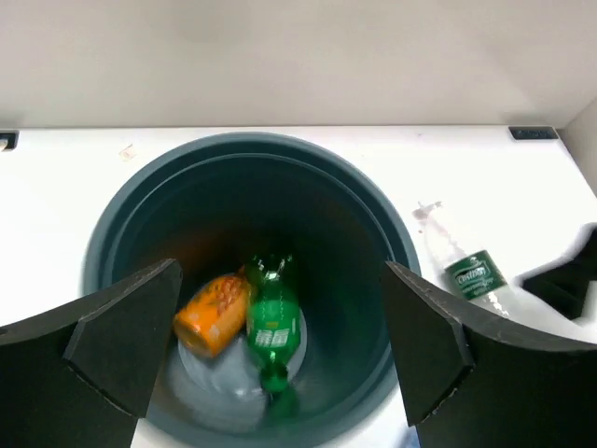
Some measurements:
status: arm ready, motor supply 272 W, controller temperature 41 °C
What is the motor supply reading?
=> 272 W
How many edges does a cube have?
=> A cube has twelve edges.
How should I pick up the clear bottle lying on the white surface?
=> Gently around its middle, without squeezing hard.
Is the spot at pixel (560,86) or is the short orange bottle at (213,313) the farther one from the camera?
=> the spot at pixel (560,86)
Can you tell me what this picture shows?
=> A robot gripper is over a dark green round container with an orange item and a green bottle-like item inside, while a clear bottle with a green label lies beside it on a white surface.
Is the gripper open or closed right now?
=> The gripper is open.
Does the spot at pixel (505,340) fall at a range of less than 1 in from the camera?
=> no
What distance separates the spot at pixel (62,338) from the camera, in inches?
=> about 2.9 in
